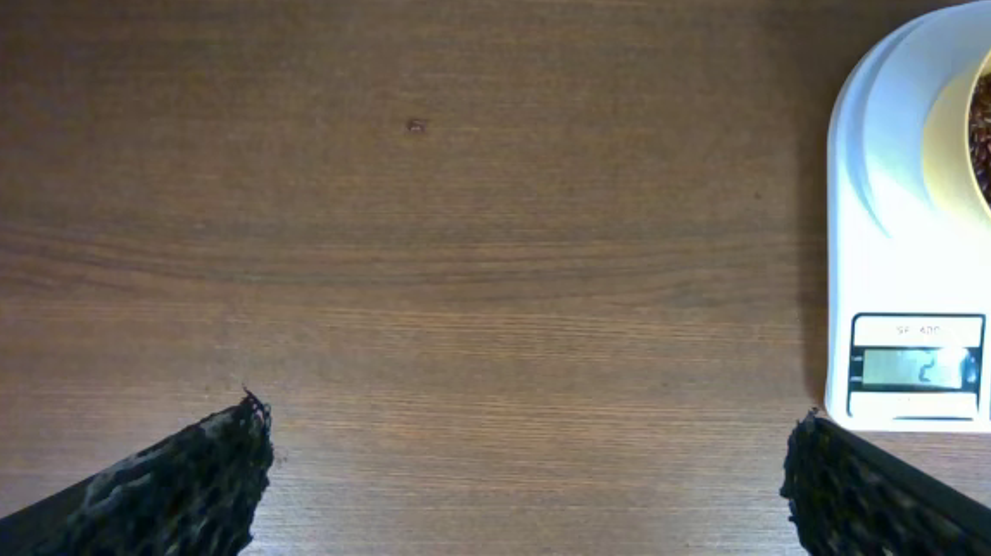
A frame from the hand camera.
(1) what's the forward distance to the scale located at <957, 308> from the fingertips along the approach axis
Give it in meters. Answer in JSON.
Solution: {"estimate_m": 0.172}
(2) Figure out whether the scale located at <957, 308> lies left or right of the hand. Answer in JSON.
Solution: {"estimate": "right"}
